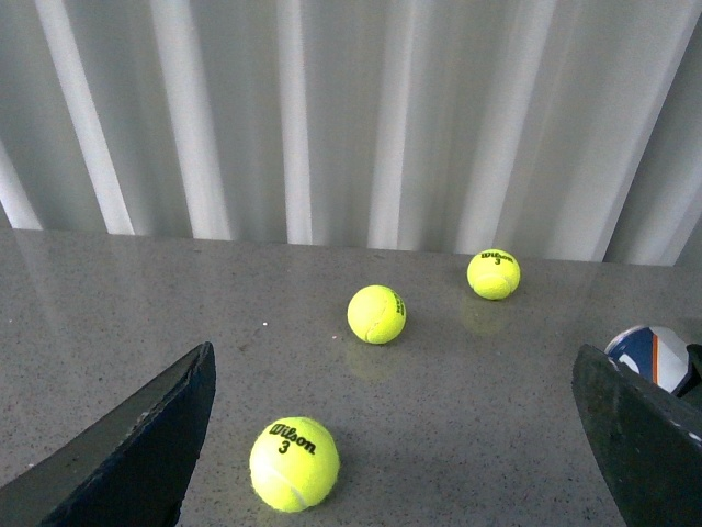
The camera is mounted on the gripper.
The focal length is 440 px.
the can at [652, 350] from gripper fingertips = 34cm
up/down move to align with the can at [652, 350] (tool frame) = 16cm down
